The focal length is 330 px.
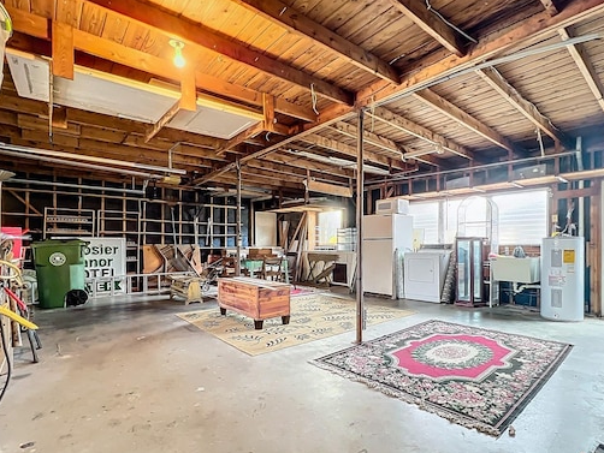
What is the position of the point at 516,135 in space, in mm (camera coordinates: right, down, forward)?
(3686, -1548, 5497)

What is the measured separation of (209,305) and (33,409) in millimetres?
3944

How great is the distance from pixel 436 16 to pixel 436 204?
18.4ft

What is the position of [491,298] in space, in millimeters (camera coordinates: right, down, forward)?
(3653, 1400, 6002)

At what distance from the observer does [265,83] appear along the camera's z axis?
375cm

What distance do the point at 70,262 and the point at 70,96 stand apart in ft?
14.3

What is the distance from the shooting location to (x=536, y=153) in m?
5.94

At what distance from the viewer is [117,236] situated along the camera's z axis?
8921mm

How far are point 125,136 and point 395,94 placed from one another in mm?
4254

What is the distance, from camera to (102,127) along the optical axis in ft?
16.5

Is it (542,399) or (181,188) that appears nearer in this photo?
(542,399)

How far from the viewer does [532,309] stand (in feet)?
18.4

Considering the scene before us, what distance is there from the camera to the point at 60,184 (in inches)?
311

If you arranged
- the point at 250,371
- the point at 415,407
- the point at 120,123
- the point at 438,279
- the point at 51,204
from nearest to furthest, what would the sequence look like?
1. the point at 415,407
2. the point at 250,371
3. the point at 120,123
4. the point at 438,279
5. the point at 51,204

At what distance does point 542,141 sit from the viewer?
17.9ft

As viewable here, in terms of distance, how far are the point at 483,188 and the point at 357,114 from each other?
370 cm

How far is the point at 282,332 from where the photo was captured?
4324 millimetres

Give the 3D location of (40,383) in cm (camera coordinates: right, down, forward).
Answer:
(-224, 137, 291)

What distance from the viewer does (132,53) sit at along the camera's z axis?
9.71 feet

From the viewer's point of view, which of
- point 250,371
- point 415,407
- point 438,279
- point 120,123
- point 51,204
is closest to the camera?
point 415,407

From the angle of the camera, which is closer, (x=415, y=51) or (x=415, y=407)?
(x=415, y=407)

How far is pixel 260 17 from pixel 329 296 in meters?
5.79
